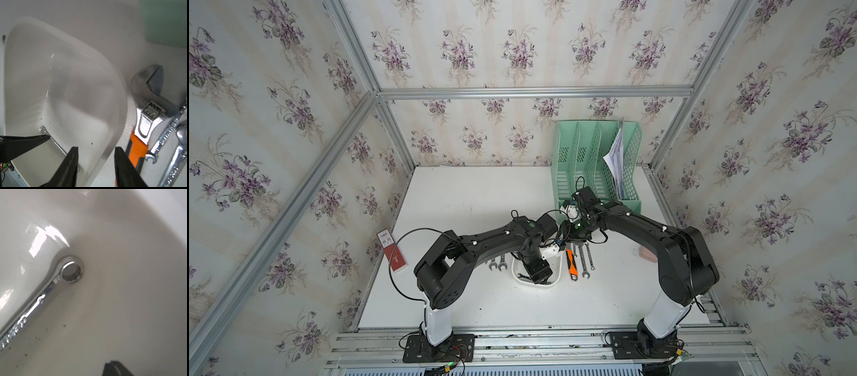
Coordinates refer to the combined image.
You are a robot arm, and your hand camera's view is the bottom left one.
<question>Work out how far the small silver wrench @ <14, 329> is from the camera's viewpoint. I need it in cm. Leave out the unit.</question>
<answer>12.9</answer>
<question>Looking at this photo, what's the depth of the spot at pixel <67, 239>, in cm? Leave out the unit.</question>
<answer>12.0</answer>
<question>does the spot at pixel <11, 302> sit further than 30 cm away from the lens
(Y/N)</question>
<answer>N</answer>
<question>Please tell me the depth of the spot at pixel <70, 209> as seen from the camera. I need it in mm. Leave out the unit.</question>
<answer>113</answer>
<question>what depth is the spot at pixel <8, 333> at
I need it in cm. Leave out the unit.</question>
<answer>12.8</answer>
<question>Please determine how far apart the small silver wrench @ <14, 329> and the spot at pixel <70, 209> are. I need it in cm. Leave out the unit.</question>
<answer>6.8</answer>
